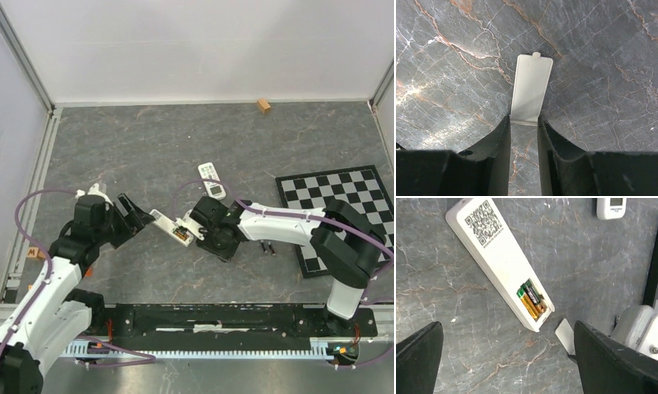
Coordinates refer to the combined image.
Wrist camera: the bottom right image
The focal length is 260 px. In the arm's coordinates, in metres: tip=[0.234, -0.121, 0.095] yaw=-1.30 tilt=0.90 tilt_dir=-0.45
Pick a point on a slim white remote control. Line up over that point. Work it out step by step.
Slim white remote control: pixel (498, 259)
Spot straight below the gripper: (440, 296)
Offset right in the image ≈ 0.044 m
Offset up in the image ≈ 0.029 m
Image right, in the arm's axes = (cos(yaw), sin(yaw)) = (cos(-1.30), sin(-1.30)) = (0.267, -0.964)
Image up, in the arm's axes = (-sin(yaw), cos(yaw)) = (0.964, 0.267)
Move = offset right × image right + offset up × image up = 0.044 × (0.267, -0.964) + 0.029 × (0.964, 0.267) = (0.040, -0.035) m
New position = tip + move = (0.234, -0.121) + (0.040, -0.035) = (0.274, -0.156) m
Length of the move = √(0.040² + (-0.035)²) = 0.053 m
Lined up before moving (within 0.02 m)? 0.053 ≥ 0.02, so no
